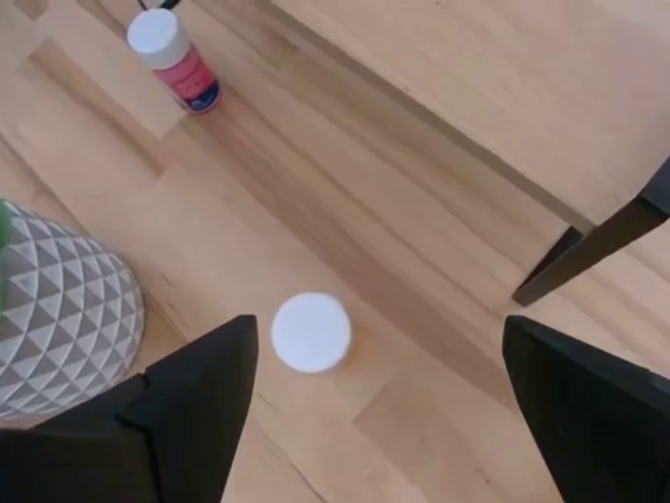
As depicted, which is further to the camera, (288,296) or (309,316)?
(288,296)

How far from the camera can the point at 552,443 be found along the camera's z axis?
0.086 meters

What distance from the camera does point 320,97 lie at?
371mm

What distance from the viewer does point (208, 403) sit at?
0.077 m

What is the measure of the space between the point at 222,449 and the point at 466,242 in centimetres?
26.6

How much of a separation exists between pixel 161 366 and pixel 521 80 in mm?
176

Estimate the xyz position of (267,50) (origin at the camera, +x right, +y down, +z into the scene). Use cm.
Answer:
(-5.8, -17.2, 39.2)

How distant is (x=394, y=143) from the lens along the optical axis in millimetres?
350

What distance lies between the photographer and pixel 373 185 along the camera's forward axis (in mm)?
343

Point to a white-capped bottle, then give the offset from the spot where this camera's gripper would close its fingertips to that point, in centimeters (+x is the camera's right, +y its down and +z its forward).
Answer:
(311, 333), offset (-2.5, 2.6, 14.3)

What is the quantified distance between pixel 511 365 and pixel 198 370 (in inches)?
2.75

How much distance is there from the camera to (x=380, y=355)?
309mm

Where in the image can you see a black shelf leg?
(655, 222)

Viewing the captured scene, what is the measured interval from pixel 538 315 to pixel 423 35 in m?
0.196

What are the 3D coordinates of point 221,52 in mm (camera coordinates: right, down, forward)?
(-100, -174, 400)

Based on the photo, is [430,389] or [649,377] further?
[430,389]

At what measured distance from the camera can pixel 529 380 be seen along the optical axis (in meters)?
0.094

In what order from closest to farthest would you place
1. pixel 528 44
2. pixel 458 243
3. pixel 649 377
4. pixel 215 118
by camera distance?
pixel 649 377
pixel 528 44
pixel 458 243
pixel 215 118

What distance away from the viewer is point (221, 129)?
0.378m
